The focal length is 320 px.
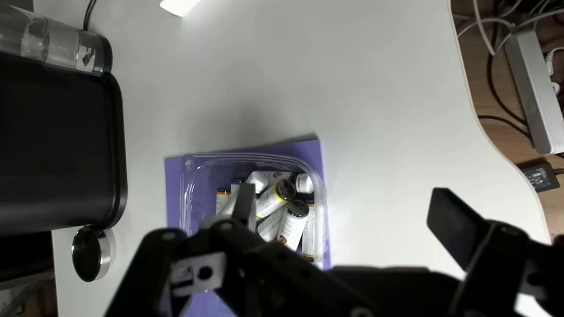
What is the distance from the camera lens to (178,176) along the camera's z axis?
0.48 meters

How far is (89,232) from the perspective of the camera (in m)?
0.54

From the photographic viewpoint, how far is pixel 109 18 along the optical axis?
22.71 inches

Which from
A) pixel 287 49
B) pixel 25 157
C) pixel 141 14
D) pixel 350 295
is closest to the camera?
pixel 350 295

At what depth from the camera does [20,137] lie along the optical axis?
1.444 ft

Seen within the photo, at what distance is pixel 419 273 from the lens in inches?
3.77

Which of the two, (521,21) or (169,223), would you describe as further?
(521,21)

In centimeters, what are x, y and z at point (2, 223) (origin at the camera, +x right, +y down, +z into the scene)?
(-36.2, 8.2, 41.8)

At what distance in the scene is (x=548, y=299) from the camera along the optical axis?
0.11m

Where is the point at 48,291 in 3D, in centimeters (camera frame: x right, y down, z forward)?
(-153.0, 85.6, 210.6)

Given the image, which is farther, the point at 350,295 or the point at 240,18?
the point at 240,18

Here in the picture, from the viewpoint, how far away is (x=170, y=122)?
49.1 centimetres

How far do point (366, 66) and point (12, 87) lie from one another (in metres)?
0.47

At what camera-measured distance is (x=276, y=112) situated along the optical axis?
1.296 ft

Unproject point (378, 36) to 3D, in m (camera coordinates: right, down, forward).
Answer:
(0.098, -0.128, 0.335)

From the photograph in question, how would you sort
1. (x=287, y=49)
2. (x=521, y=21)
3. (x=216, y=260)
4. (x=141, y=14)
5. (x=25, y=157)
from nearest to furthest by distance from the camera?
(x=216, y=260), (x=287, y=49), (x=25, y=157), (x=141, y=14), (x=521, y=21)

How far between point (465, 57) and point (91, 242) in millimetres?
1044

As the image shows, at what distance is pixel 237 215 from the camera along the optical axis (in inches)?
5.03

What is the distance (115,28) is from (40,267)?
150.6cm

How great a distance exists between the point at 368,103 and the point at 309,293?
0.951ft

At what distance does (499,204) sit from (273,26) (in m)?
0.31

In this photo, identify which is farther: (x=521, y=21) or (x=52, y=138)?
(x=521, y=21)

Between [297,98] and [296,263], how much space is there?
12.13 inches
